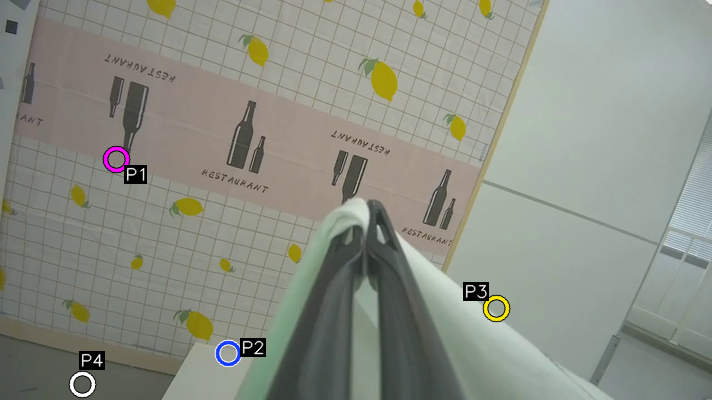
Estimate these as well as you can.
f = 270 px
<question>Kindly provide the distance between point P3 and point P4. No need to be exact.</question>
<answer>1.46m.</answer>
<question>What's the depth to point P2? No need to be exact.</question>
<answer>0.83m.</answer>
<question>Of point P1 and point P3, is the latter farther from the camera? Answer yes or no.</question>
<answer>Yes.</answer>
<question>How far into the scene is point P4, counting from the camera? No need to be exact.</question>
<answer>0.71m.</answer>
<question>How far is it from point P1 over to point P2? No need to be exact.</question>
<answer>0.64m.</answer>
